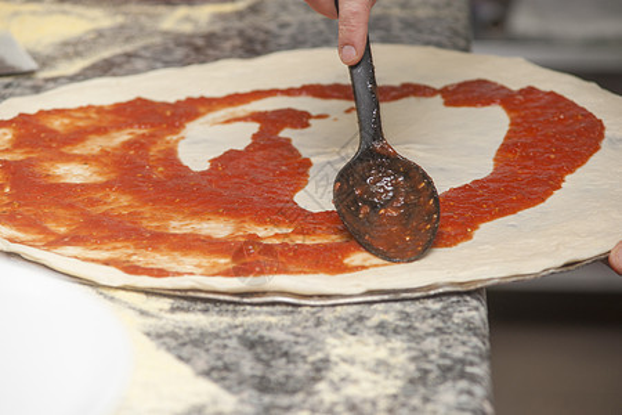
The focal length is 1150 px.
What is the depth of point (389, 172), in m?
0.766
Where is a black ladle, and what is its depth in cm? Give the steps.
Location: (383, 184)
Edges: (336, 2), (402, 259)
Apparent span = sqrt((402 - 336)^2 + (259 - 2)^2) = 265 px
Actual span ≈ 17.3 cm
Depth = focal length * actual span / apparent span = 1150 * 17.3 / 265 = 75.1 cm
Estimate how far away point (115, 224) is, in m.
0.766
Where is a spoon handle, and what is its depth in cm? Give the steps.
Location: (366, 100)
Edges: (368, 36), (369, 145)
Apparent span = sqrt((369 - 368)^2 + (145 - 36)^2) = 109 px
Actual span ≈ 7.4 cm
Depth = focal length * actual span / apparent span = 1150 * 7.4 / 109 = 78.1 cm
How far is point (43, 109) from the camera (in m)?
0.999
